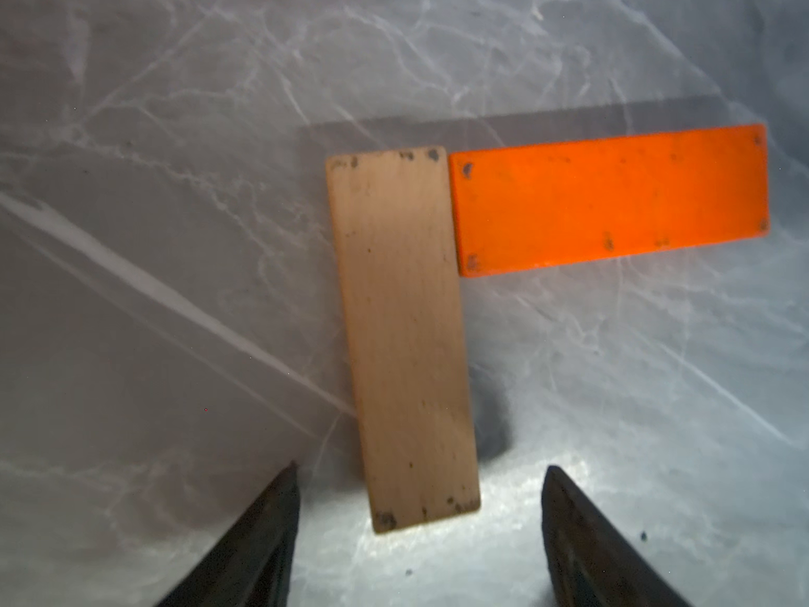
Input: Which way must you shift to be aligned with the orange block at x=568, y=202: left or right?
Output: Looks like right.
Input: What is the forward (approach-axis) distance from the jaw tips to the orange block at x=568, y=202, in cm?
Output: I'd say 2.7 centimetres.
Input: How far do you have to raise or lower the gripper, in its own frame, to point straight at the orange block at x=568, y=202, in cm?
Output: It's 6.6 centimetres up in the gripper's frame.
